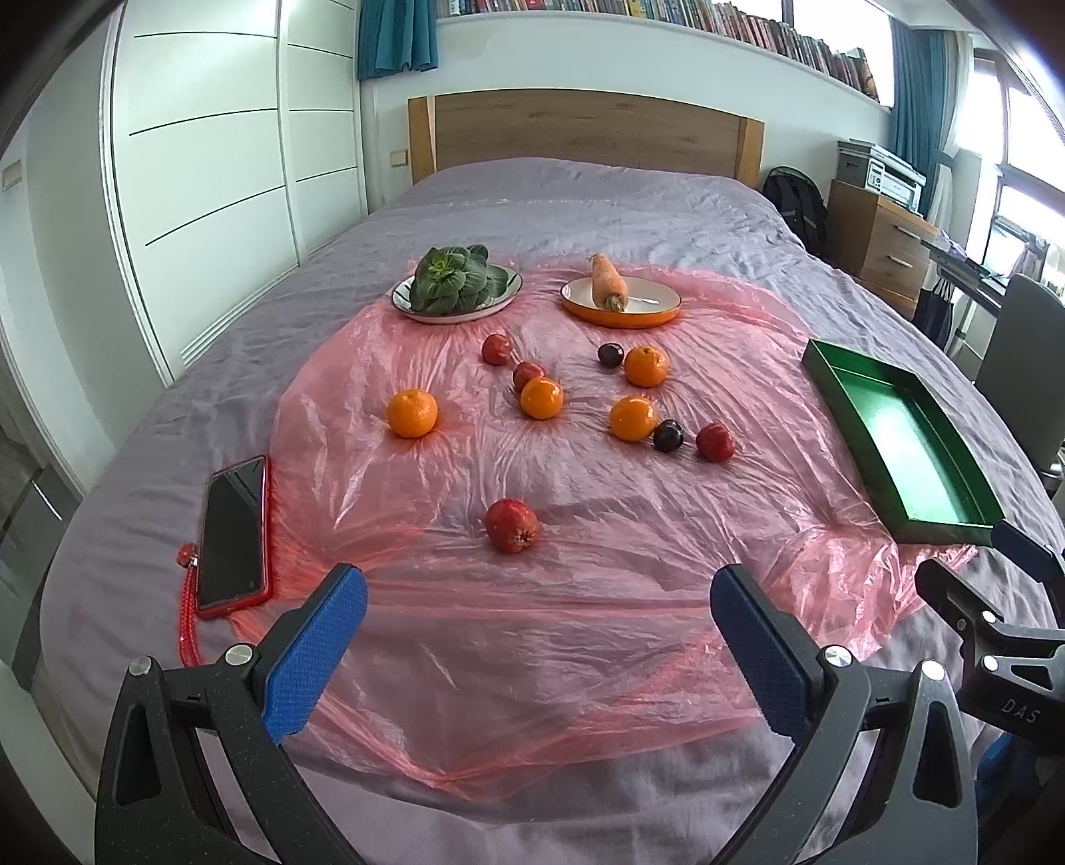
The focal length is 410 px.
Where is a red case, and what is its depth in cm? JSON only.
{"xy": [264, 593], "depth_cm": 23.2}
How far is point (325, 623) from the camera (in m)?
0.082
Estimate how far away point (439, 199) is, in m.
1.143
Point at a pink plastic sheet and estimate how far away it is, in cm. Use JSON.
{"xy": [486, 671], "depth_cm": 20.0}
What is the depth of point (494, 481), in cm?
30.3
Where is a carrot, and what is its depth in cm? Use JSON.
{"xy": [608, 283], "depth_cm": 49.7}
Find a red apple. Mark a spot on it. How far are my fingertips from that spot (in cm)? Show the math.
Where the fingertips would meet: at (533, 555), depth ≈ 13.1 cm
Red apple: at (512, 523), depth ≈ 25.8 cm
Forward = object depth − fingertip depth = 25.8 − 13.1 = 12.7 cm
Right of the fingertips ≈ -1.4 cm
Down from the fingertips ≈ 1.3 cm
Straight-line distance = √(forward² + right² + down²) = √(12.7² + (-1.4)² + 1.3²) = 12.8 cm
